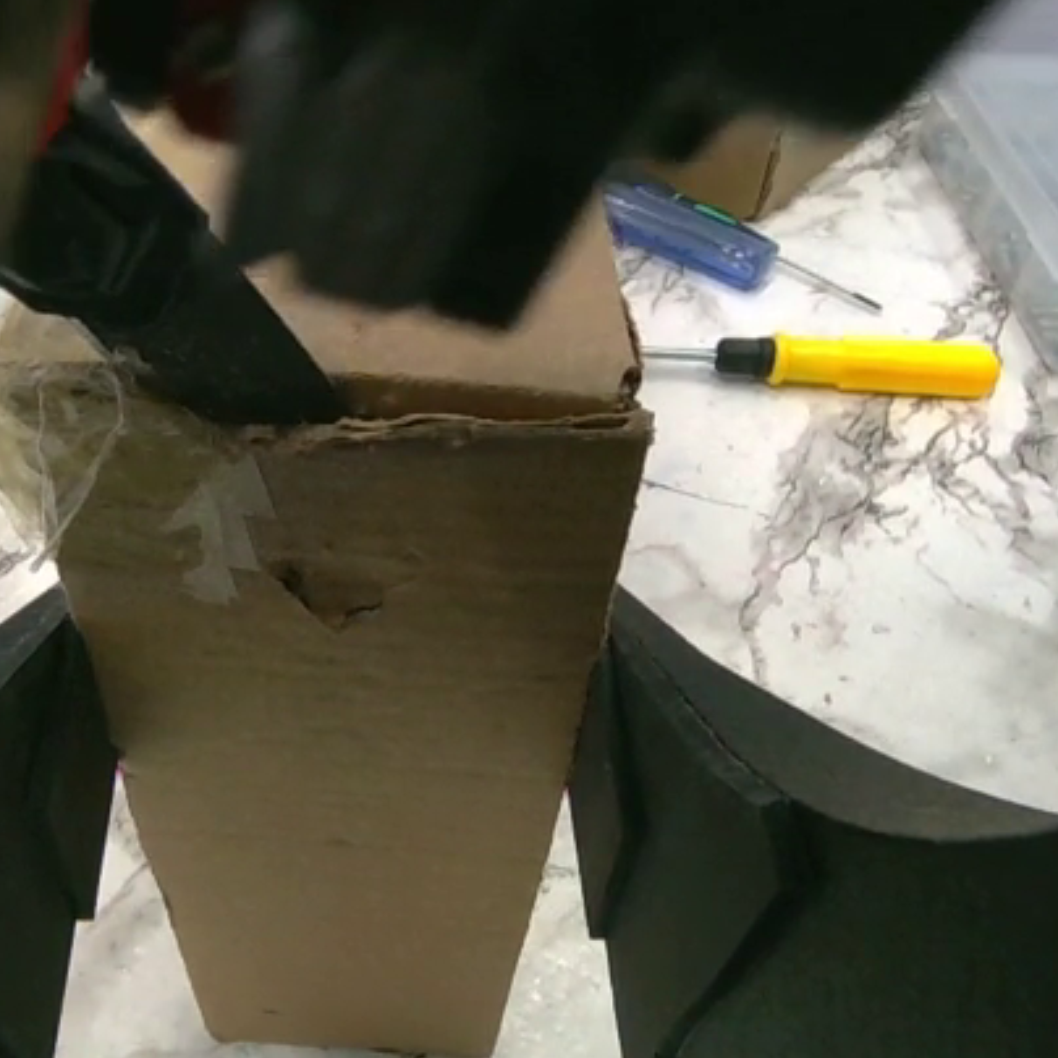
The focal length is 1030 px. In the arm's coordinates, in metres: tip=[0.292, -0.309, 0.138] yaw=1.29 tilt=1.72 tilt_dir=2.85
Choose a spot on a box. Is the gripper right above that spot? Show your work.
Box: at (344, 619)
Where the gripper would land: (370, 964)
Error right in the image ≈ 0.002 m
Error up in the image ≈ -0.028 m (measured parallel to the ground, though from here the point appears above the landing spot)
Image right, in the arm's axes = (cos(yaw), sin(yaw)) = (cos(1.29), sin(1.29)) = (0.277, 0.961)
Image up, in the arm's axes = (-sin(yaw), cos(yaw)) = (-0.961, 0.277)
Move = error right × image right + error up × image up = 0.002 × (0.277, 0.961) + (-0.028) × (-0.961, 0.277) = (0.027, -0.006) m
Target = tip + move = (0.292, -0.309) + (0.027, -0.006) = (0.319, -0.315) m
Length of the move = √(0.027² + (-0.006)²) = 0.028 m
Lined up (within 0.02 m)? 0.028 ≥ 0.02, so no
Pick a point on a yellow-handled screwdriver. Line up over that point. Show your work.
Yellow-handled screwdriver: at (868, 365)
Where the gripper would land: (370, 964)
Error right in the image ≈ 0.178 m
Error up in the image ≈ 0.201 m
Image right, in the arm's axes = (cos(yaw), sin(yaw)) = (cos(1.29), sin(1.29)) = (0.277, 0.961)
Image up, in the arm's axes = (-sin(yaw), cos(yaw)) = (-0.961, 0.277)
Move = error right × image right + error up × image up = 0.178 × (0.277, 0.961) + 0.201 × (-0.961, 0.277) = (-0.144, 0.227) m
Target = tip + move = (0.292, -0.309) + (-0.144, 0.227) = (0.148, -0.082) m
Length of the move = √((-0.144)² + 0.227²) = 0.269 m
Lined up before moving (within 0.02 m)? 0.269 ≥ 0.02, so no
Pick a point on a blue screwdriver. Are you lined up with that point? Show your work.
Blue screwdriver: at (671, 226)
Where the gripper would land: (370, 964)
Error right in the image ≈ 0.126 m
Error up in the image ≈ 0.296 m
Image right, in the arm's axes = (cos(yaw), sin(yaw)) = (cos(1.29), sin(1.29)) = (0.277, 0.961)
Image up, in the arm's axes = (-sin(yaw), cos(yaw)) = (-0.961, 0.277)
Move = error right × image right + error up × image up = 0.126 × (0.277, 0.961) + 0.296 × (-0.961, 0.277) = (-0.250, 0.203) m
Target = tip + move = (0.292, -0.309) + (-0.250, 0.203) = (0.042, -0.106) m
Length of the move = √((-0.250)² + 0.203²) = 0.322 m
Lined up (within 0.02 m)? 0.322 ≥ 0.02, so no
